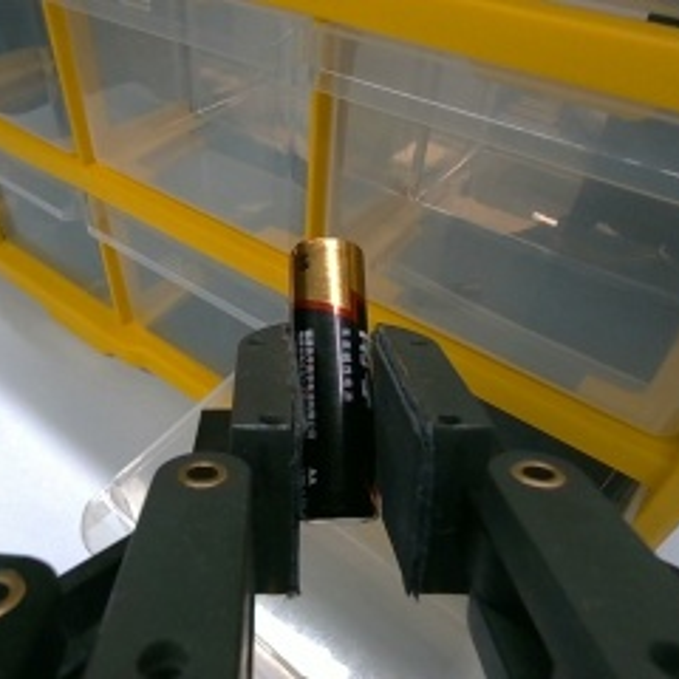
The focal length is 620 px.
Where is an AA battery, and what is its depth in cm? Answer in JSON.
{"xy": [326, 258], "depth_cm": 9.9}
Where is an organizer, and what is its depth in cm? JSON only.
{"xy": [595, 173], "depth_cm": 12.0}
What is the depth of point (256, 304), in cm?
22.9
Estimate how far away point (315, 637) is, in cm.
23.9
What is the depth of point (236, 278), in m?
0.23
